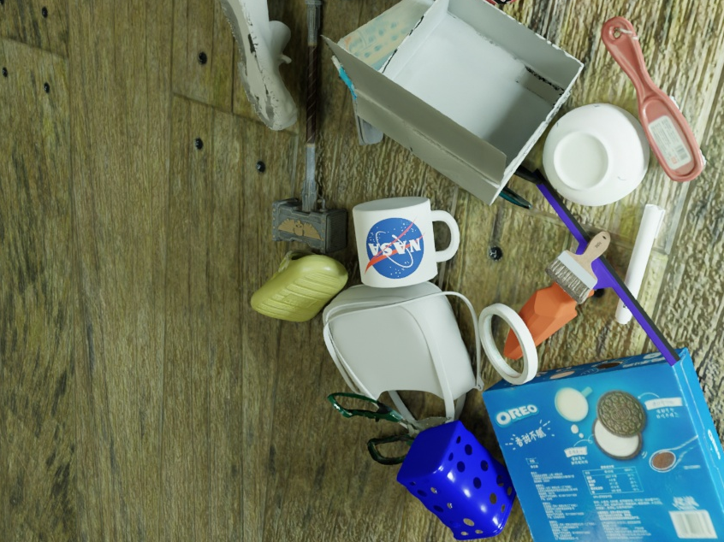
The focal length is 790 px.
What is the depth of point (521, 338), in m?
0.870
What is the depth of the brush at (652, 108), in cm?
75.3
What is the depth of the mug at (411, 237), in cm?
93.0
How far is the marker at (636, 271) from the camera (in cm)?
80.9
